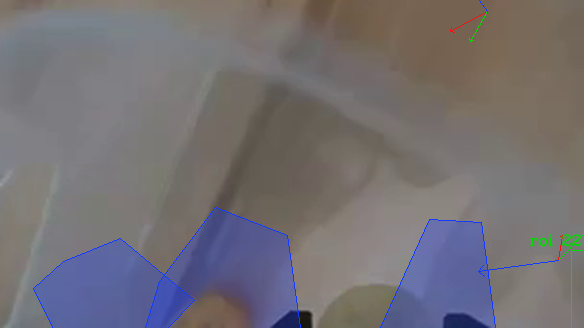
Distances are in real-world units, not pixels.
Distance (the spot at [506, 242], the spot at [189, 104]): 9.5 centimetres
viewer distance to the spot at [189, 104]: 17.7 centimetres
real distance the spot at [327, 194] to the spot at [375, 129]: 2.3 centimetres
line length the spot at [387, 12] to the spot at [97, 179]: 10.0 centimetres
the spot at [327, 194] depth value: 17.5 centimetres
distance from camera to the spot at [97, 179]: 19.4 centimetres
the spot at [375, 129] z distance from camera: 16.5 centimetres
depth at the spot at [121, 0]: 17.3 centimetres
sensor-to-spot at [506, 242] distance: 16.5 centimetres
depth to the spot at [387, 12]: 15.6 centimetres
